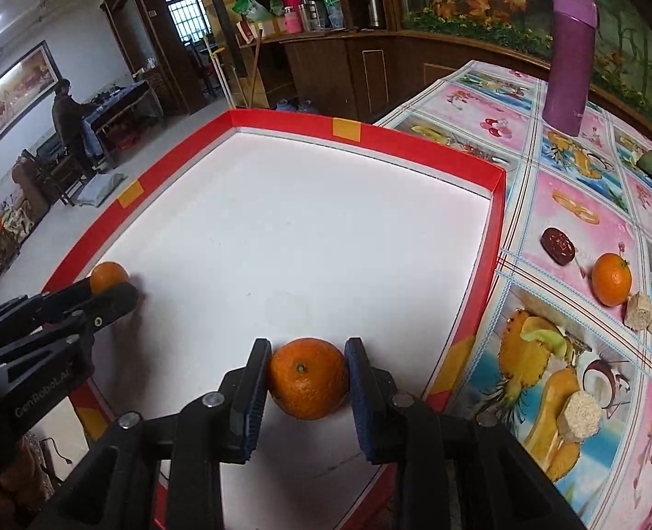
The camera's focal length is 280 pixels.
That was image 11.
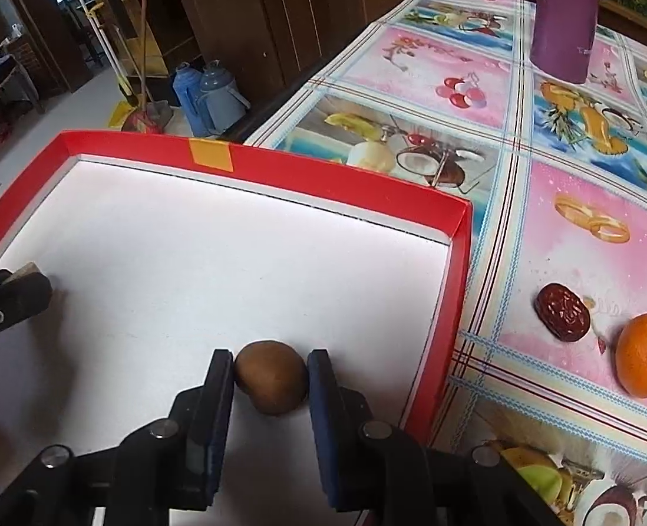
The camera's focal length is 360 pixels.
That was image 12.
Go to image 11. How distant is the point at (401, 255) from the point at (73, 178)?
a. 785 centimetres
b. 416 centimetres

b

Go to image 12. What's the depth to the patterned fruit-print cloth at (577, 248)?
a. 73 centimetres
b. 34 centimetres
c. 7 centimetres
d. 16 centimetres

d

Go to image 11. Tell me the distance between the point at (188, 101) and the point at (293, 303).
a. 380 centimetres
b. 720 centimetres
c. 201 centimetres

a

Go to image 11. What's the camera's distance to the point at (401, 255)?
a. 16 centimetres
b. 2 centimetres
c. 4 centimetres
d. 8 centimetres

a

